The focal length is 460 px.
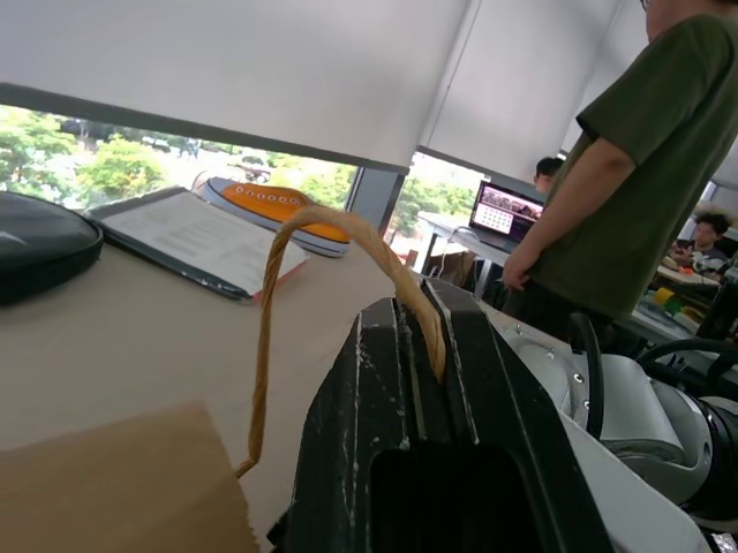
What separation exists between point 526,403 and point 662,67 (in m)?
1.064

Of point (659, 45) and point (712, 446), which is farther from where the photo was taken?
point (659, 45)

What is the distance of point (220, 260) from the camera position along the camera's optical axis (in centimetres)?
53.1

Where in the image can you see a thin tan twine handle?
(366, 234)

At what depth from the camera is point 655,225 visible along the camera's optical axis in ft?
3.205

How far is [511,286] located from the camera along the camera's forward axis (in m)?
1.135

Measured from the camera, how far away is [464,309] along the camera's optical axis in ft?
0.251

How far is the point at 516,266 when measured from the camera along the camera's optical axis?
110.0cm

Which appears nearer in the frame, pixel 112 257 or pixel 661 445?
pixel 661 445

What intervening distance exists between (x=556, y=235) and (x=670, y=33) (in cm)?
43.7

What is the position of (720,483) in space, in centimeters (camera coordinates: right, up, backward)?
(18.7, -11.0, -24.0)

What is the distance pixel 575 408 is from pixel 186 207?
0.551 metres

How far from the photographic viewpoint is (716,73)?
86.4 centimetres

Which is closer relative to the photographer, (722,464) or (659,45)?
(722,464)

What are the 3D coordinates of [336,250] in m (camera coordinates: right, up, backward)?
(-0.052, 0.042, -0.727)

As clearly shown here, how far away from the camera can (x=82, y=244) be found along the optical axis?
444 mm

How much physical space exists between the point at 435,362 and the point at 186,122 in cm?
90.8

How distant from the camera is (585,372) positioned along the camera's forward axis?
0.241 meters
